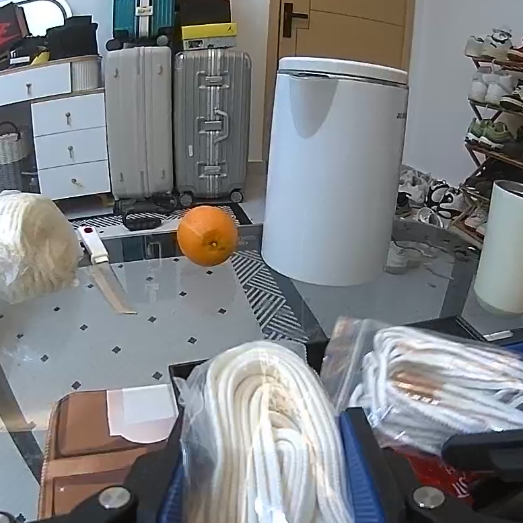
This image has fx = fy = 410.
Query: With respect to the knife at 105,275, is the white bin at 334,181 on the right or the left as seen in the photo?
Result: Right.
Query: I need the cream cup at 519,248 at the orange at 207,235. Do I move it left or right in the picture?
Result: Left.
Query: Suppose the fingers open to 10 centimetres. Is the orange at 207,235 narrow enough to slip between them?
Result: Yes.
